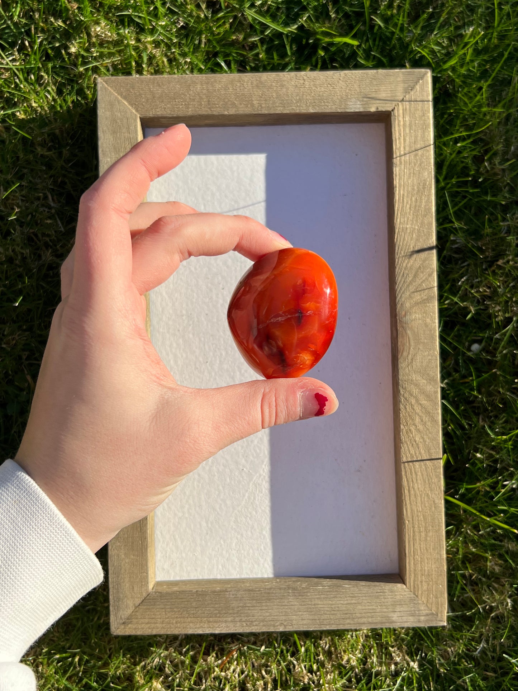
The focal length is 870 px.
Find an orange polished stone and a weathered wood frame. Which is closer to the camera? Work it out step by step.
Orange polished stone: pixel (284, 312), depth ≈ 37.9 cm
Weathered wood frame: pixel (408, 356), depth ≈ 44.0 cm
Comparison: 37.9 < 44.0
Closer to the camera: orange polished stone
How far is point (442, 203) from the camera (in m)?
0.49
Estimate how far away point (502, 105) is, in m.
0.50
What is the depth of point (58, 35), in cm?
49.3
